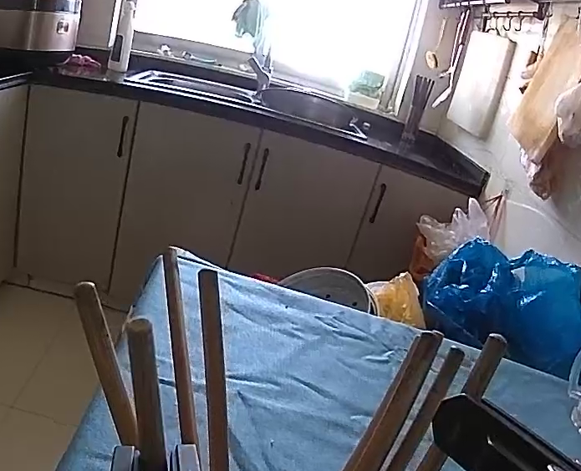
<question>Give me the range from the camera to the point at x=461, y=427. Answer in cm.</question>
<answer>14.5 centimetres</answer>
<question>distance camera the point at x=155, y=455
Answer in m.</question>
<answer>0.104 metres</answer>
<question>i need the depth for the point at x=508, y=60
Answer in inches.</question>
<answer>59.0 inches</answer>
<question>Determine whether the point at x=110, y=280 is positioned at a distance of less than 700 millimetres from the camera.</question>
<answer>no</answer>
